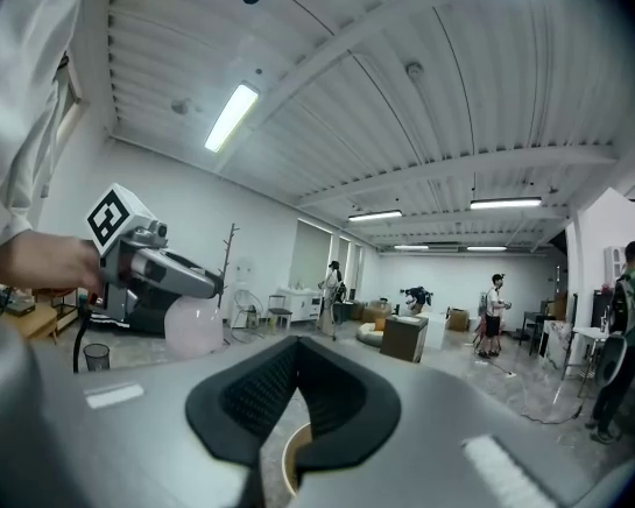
The distance between the lens and the point at <311, 300> is 4.02m.
Along the camera's viewing axis, the point at <350, 280> is 5.63m out.
The 3D distance between the point at <401, 242> and the point at <326, 125> comes to 4.76m.
In this image, the depth of the point at <211, 190> is roughly 2.79m.
Along the camera's viewing axis, the point at <248, 92> is 1.04m out.
Between the point at <326, 125> and the point at <378, 176>, the one lying at greater depth is the point at <378, 176>.
A string stretched from the point at <378, 176> to the point at <248, 92> would measure 2.19m.
From the point at <211, 190> to the point at <350, 280> it is 4.61m.
